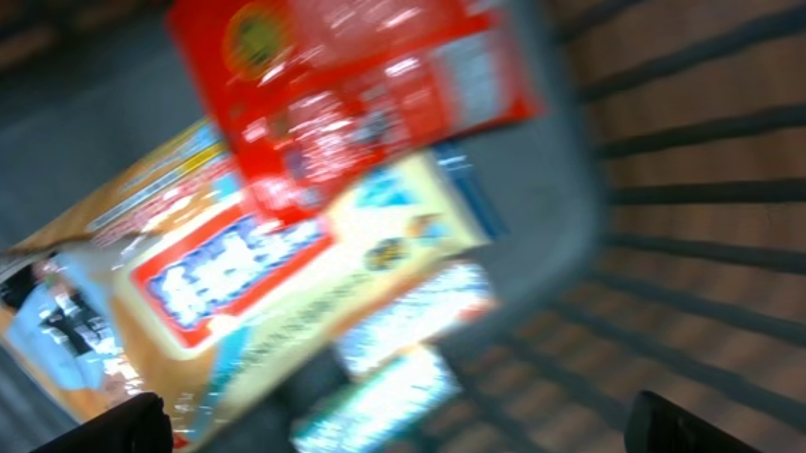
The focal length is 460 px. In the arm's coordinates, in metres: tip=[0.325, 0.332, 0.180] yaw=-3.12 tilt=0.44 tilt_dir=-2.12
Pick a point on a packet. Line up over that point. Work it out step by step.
Packet: pixel (167, 297)
Where the gripper would land: (330, 302)
Offset right in the picture ≈ -0.072 m
Offset up in the picture ≈ 0.005 m
Picture right, in the arm's axes = (cos(yaw), sin(yaw)) = (cos(-3.12), sin(-3.12)) = (-1.000, -0.022)
Picture up, in the arm's axes = (-sin(yaw), cos(yaw)) = (0.022, -1.000)
Move = offset right × picture right + offset up × picture up = -0.072 × (-1.000, -0.022) + 0.005 × (0.022, -1.000) = (0.072, -0.003) m
Target = tip + move = (0.325, 0.332) + (0.072, -0.003) = (0.397, 0.329) m
Distance to move = √(0.072² + (-0.003)²) = 0.072 m
Lined up already (within 0.02 m)? 0.072 ≥ 0.02, so no
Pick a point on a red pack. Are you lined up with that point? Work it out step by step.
Red pack: pixel (343, 82)
Where the gripper would land: (330, 302)
Offset right in the picture ≈ 0.005 m
Offset up in the picture ≈ 0.101 m
Picture right, in the arm's axes = (cos(yaw), sin(yaw)) = (cos(-3.12), sin(-3.12)) = (-1.000, -0.022)
Picture up, in the arm's axes = (-sin(yaw), cos(yaw)) = (0.022, -1.000)
Move = offset right × picture right + offset up × picture up = 0.005 × (-1.000, -0.022) + 0.101 × (0.022, -1.000) = (-0.003, -0.101) m
Target = tip + move = (0.325, 0.332) + (-0.003, -0.101) = (0.322, 0.231) m
Distance to move = √((-0.003)² + (-0.101)²) = 0.101 m
Lined up (within 0.02 m)? 0.101 ≥ 0.02, so no
